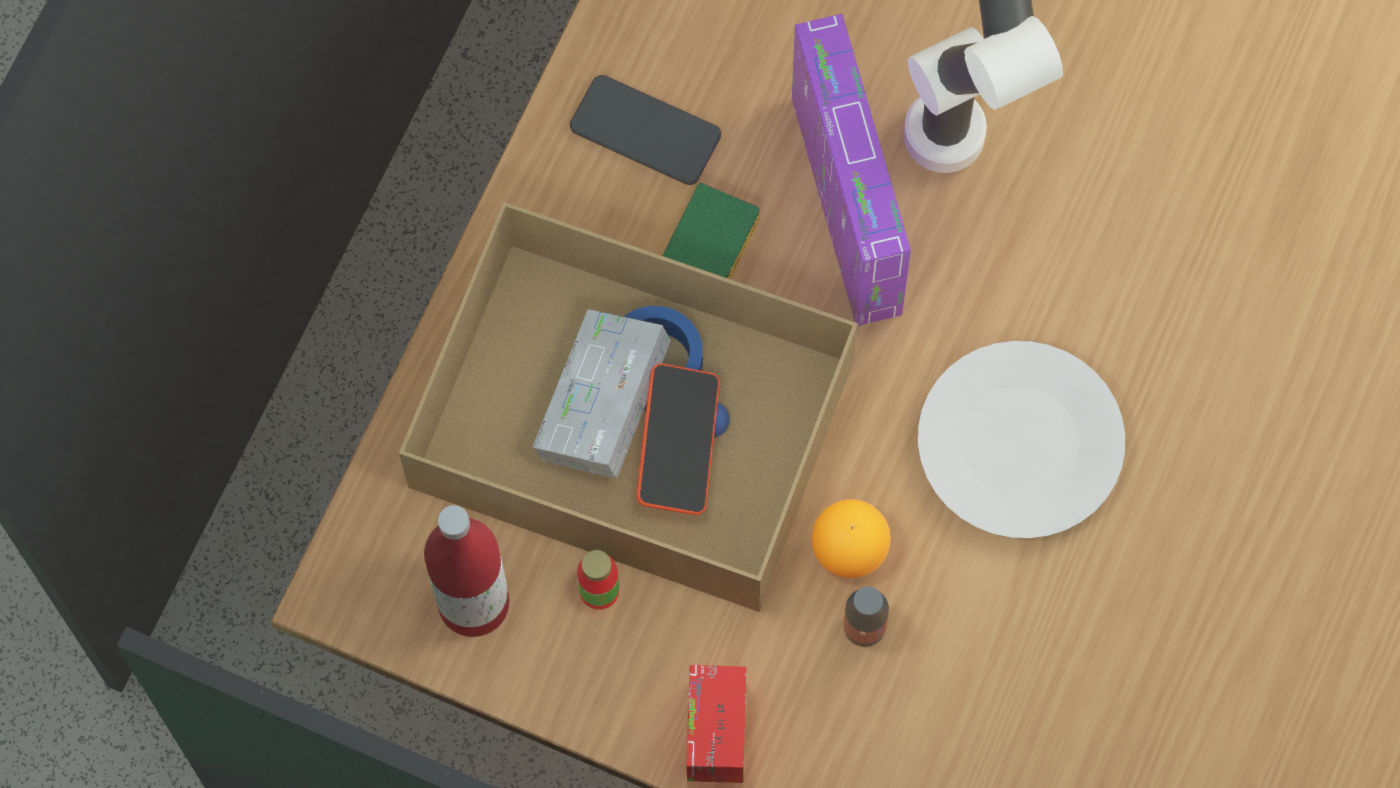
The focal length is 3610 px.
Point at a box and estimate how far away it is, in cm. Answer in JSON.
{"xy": [601, 393], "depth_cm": 380.0}
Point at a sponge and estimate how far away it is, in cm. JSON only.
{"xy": [713, 231], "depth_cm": 393.1}
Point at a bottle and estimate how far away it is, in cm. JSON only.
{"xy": [598, 580], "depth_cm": 374.3}
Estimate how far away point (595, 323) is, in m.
3.841
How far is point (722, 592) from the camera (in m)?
3.804
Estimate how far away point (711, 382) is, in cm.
382.4
